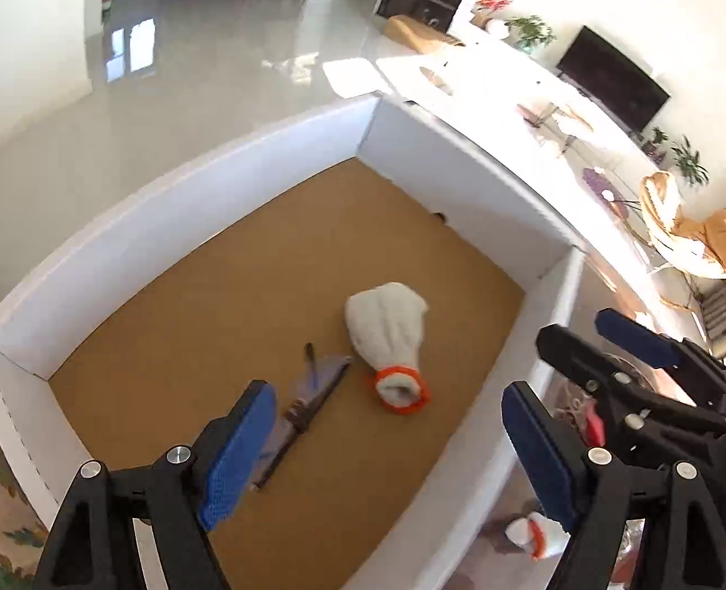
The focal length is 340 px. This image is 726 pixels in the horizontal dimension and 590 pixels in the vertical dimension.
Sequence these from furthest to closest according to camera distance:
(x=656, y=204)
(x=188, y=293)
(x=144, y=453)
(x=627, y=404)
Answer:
(x=656, y=204)
(x=188, y=293)
(x=144, y=453)
(x=627, y=404)

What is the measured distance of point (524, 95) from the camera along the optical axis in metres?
2.135

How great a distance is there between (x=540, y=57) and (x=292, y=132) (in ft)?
9.269

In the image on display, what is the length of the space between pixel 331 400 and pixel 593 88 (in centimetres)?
291.9

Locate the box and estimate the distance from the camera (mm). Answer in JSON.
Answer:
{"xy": [184, 210], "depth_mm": 253}

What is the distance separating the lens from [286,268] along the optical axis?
30.1 centimetres

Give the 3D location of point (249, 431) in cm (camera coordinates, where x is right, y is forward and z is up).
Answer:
(-3.3, 9.0, -3.9)

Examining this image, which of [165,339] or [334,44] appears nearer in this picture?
[165,339]

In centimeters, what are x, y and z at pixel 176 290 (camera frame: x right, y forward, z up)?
(-15.9, 26.0, 0.4)

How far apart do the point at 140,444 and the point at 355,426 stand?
0.167 metres

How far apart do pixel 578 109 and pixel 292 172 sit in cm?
263.4

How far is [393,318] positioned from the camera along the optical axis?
268 millimetres

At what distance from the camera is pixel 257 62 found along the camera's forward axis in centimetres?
161.5

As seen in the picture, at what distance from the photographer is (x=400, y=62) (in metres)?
2.051

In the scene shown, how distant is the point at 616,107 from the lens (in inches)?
70.45

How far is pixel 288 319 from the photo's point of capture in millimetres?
277

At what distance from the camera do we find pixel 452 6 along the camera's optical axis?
2039mm

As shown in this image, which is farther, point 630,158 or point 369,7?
point 369,7
